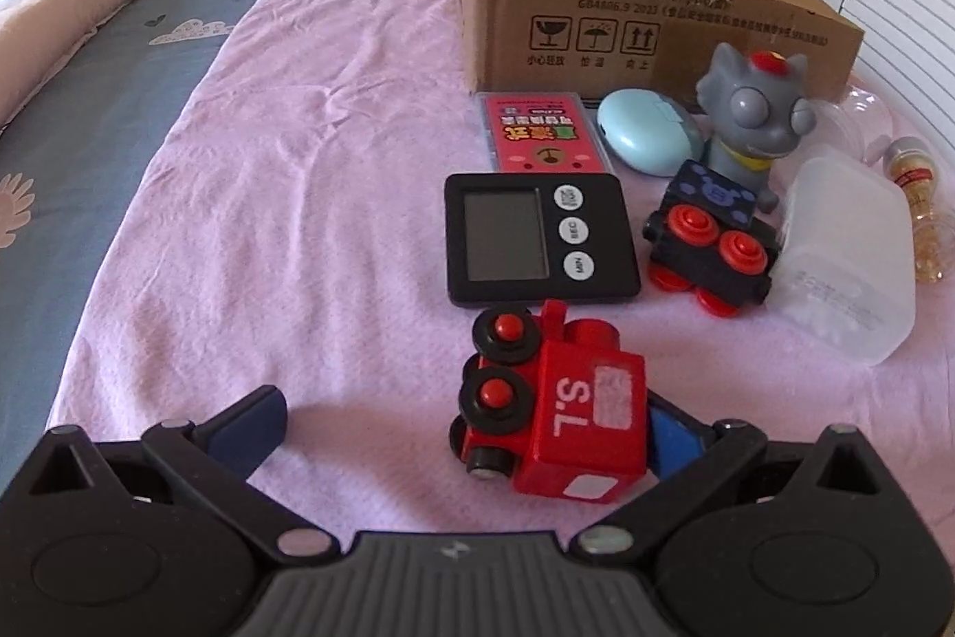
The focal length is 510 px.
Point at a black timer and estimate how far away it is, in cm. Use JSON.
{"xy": [523, 238], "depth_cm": 18.1}
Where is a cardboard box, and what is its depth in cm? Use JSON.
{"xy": [592, 5], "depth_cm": 21.7}
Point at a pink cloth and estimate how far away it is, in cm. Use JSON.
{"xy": [279, 247], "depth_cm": 19.5}
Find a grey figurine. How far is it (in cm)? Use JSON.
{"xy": [753, 98], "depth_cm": 17.7}
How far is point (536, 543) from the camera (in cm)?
6.0
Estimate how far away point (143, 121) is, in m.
0.414
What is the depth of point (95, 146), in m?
0.386
